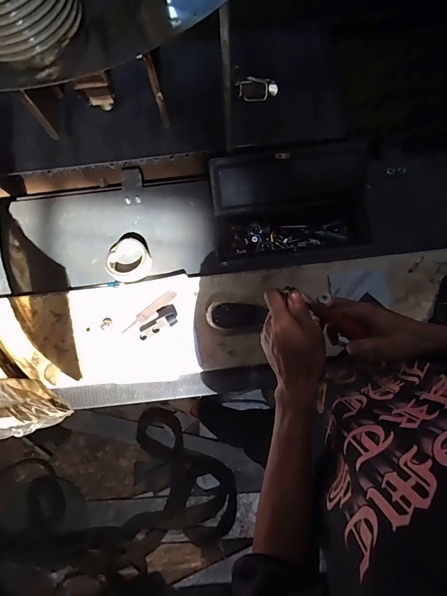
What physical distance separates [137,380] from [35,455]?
3.464ft

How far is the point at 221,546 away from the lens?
1331 mm

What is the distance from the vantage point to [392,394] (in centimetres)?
39.6

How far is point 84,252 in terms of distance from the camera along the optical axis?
82.8cm

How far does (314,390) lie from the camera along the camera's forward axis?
0.425 meters

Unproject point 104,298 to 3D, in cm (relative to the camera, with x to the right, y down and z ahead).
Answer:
(-26.7, 0.1, 77.4)

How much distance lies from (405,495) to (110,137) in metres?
0.984

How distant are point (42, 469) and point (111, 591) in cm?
53.3

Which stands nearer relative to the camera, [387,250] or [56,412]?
[56,412]

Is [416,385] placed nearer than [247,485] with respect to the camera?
Yes

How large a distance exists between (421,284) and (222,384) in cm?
48.5

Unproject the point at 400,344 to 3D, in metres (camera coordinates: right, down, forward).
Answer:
(0.221, 0.058, 0.429)

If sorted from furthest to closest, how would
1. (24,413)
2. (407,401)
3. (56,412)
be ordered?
(56,412)
(24,413)
(407,401)

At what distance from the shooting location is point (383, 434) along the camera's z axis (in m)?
0.328

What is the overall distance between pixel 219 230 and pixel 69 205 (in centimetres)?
37.4

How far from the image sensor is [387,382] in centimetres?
43.1

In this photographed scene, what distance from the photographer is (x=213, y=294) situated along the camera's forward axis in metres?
0.765

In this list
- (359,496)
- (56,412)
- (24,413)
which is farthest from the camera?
(56,412)

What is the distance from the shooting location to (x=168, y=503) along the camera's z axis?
4.558 ft

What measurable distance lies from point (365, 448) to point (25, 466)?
1572 millimetres

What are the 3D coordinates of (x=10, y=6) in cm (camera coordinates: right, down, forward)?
(-22.6, -30.8, 36.4)

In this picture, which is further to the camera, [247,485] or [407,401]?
[247,485]

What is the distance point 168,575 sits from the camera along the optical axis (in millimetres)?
1312
